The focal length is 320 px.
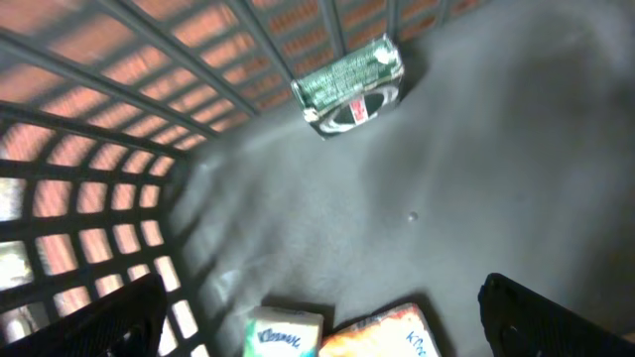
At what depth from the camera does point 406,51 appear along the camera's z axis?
0.753 ft

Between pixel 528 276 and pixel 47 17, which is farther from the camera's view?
pixel 528 276

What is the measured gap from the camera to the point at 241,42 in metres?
0.154

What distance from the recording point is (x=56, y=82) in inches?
5.09

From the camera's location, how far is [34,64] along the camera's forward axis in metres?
0.117

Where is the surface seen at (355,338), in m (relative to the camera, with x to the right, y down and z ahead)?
(0.024, 0.108, 0.216)

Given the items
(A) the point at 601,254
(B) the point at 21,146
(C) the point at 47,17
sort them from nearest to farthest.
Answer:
(C) the point at 47,17 → (B) the point at 21,146 → (A) the point at 601,254

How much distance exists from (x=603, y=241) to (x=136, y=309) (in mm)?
270

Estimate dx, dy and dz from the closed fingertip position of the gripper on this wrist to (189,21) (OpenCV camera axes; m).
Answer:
(-0.052, -0.097, 0.033)

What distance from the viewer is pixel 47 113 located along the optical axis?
14.2 cm

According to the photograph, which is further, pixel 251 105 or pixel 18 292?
pixel 251 105

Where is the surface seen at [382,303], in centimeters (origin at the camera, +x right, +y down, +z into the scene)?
(4.6, 9.1, 23.5)

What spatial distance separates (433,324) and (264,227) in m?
0.142

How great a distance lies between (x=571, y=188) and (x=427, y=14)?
15.2 centimetres

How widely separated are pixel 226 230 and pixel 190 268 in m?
0.041

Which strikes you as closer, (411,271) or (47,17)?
(47,17)

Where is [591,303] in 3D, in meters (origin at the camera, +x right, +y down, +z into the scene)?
(0.179, 0.082, 0.210)

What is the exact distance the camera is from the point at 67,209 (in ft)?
0.584

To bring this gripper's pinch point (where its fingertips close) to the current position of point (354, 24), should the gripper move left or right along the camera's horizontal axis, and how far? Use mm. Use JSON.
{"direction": "right", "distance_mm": 20}

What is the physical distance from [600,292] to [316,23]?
24.6 centimetres

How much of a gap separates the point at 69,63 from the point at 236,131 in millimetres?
124

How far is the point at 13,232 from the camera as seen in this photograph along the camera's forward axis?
0.153m

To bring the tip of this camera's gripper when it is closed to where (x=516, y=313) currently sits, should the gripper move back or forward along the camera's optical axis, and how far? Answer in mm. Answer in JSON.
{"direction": "back", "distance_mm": 23}

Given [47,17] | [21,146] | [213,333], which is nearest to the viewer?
[47,17]

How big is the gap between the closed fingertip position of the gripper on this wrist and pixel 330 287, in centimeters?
15.4

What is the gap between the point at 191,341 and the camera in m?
0.227

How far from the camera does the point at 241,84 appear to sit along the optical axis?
0.622 ft
